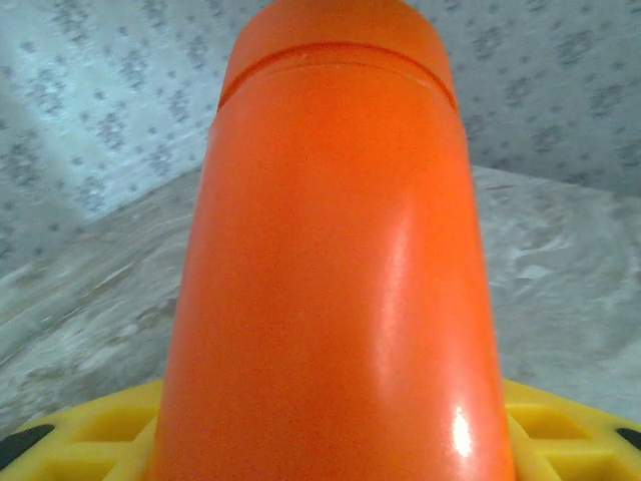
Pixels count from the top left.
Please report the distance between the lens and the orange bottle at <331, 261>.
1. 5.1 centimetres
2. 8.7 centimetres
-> 1
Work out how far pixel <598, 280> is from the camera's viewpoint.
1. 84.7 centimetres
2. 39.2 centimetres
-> 2
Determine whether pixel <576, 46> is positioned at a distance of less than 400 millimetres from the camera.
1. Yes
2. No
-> 2
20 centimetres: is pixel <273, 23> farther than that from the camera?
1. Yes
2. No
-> 2
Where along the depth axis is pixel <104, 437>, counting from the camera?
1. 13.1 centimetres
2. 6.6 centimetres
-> 2
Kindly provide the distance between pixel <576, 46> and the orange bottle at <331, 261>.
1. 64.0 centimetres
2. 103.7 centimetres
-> 1
